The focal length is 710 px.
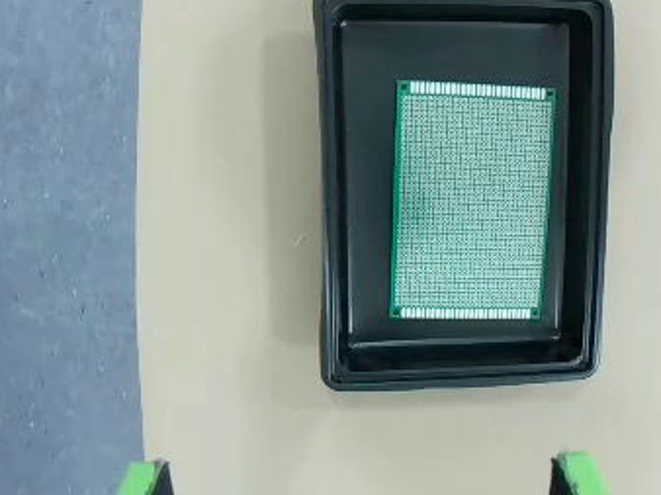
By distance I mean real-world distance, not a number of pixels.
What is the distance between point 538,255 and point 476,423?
0.099m

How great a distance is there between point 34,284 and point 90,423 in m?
0.299

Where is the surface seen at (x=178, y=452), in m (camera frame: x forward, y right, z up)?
(0.379, -0.086, -0.115)

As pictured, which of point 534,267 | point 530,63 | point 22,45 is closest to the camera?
point 530,63

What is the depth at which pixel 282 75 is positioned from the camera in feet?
1.102

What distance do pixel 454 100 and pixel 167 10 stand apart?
149 mm

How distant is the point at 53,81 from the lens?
3.897 feet

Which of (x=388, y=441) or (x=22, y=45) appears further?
(x=22, y=45)

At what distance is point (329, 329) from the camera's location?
32.6 centimetres

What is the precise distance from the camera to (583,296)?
0.328 metres

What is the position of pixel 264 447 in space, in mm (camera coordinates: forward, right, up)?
(377, -37, -110)

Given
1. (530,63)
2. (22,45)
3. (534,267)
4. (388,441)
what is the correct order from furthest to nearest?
(22,45), (388,441), (534,267), (530,63)

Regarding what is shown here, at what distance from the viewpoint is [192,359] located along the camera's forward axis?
36.7 cm

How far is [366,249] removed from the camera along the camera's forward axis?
350mm

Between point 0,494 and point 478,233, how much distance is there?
4.641ft

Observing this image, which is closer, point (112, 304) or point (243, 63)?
point (243, 63)

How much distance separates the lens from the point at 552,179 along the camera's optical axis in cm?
34.3

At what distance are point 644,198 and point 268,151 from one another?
0.197 meters

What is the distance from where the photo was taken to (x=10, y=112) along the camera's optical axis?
1.200 m

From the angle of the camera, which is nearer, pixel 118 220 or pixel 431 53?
pixel 431 53

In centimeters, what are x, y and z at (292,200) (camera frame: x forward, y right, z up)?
(34.9, -1.9, 2.3)

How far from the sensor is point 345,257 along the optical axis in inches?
13.52

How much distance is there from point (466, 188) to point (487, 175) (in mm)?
13
